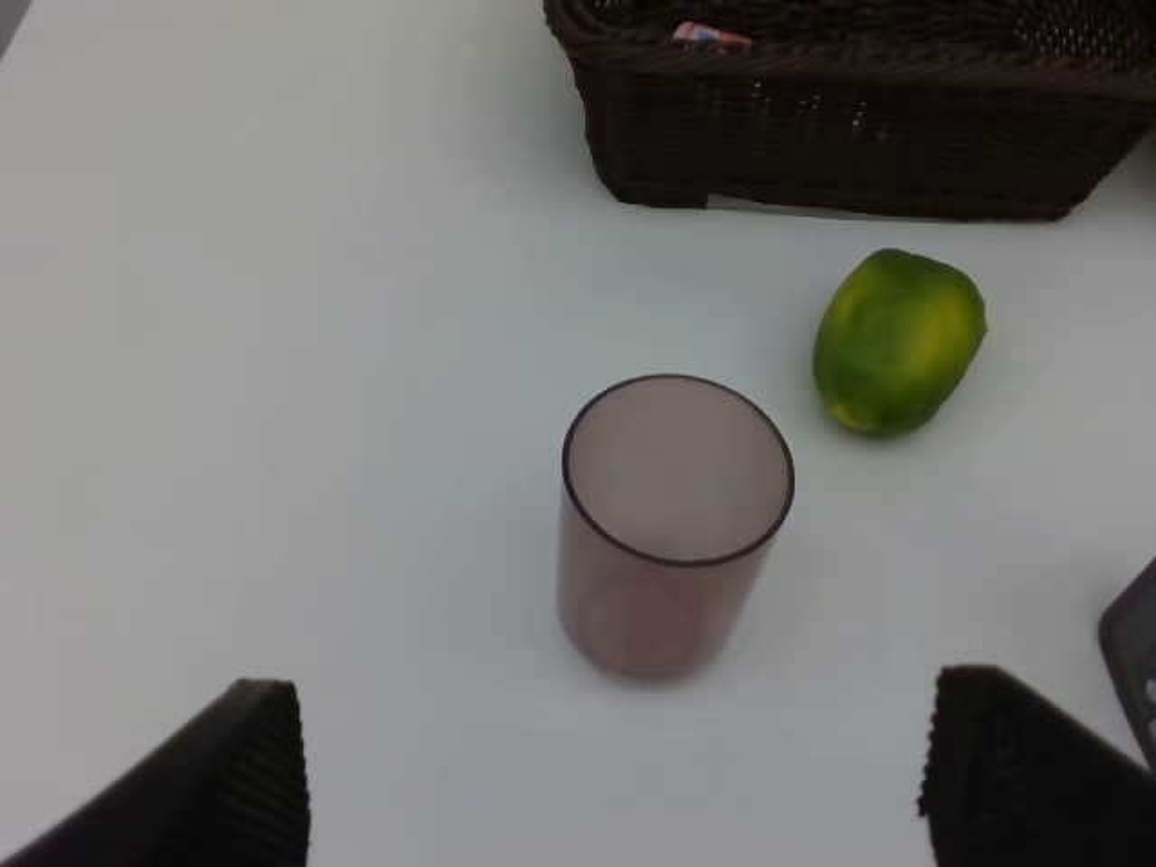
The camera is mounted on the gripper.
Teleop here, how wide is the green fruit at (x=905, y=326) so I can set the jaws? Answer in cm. My estimate is 5.9 centimeters.
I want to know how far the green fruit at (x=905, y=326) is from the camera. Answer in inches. Close to 16.9 inches.
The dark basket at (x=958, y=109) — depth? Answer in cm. Maybe 47.7 centimeters.
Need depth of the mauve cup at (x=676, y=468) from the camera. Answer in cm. I'd say 37.1 centimeters.
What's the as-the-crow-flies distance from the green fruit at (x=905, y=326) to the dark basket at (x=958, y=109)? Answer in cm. Roughly 11.4 centimeters.
